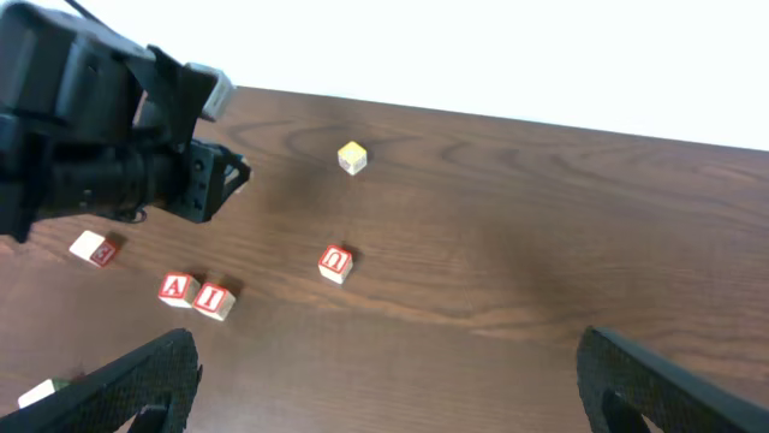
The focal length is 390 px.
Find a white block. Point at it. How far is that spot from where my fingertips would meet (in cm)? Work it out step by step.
Where the fingertips would meet: at (380, 357), depth ≈ 9.5 cm
White block: at (180, 288), depth ≈ 44.8 cm
Ahead = object depth − fingertip depth = 44.8 − 9.5 = 35.3 cm
Right of the fingertips ≈ -23.1 cm
Down from the fingertips ≈ 5.0 cm
Distance = √(ahead² + right² + down²) = √(35.3² + (-23.1)² + 5.0²) = 42.5 cm
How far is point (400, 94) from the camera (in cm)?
63.4
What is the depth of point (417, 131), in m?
0.613
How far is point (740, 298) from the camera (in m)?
0.475
